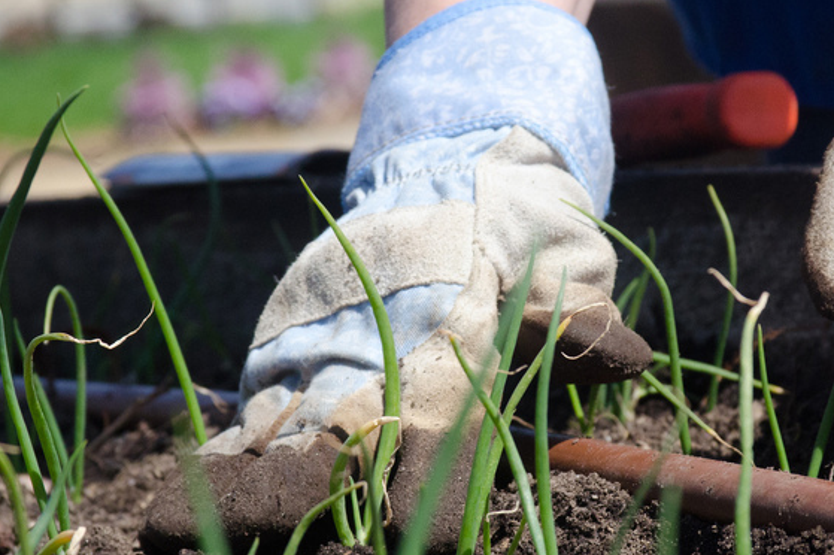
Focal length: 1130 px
Q1. Estimate the actual length of the red handled tool near [636, 133]. Report lengths in cm. Round it. Number only.
A1. 33

Q2. How wide is the work glove near [431, 266], for grasping purposes (cm)? Round it. Number only.
A2. 12

Q3. Find the distance between the blue glove cuff near [490, 91] and the work glove near [431, 266]. Report lengths in cm. Round it. Number only.
A3. 9

